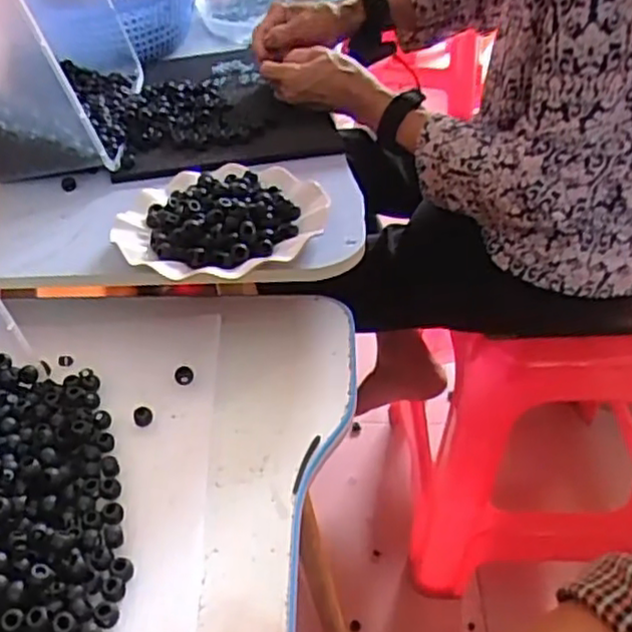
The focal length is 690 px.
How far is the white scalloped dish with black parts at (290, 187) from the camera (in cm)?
61.4
